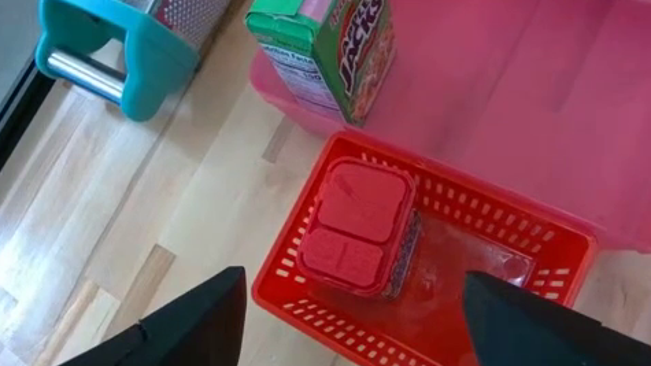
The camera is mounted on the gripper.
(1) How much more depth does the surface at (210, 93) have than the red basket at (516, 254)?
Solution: Something like 3.7 inches.
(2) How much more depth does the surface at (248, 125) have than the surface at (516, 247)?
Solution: Something like 3.2 inches.
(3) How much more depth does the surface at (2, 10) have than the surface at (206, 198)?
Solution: Something like 47.8 inches.
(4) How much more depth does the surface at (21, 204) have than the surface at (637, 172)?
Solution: Something like 4.1 inches.
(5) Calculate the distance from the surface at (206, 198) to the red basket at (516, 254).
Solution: Roughly 8.7 inches in a straight line.
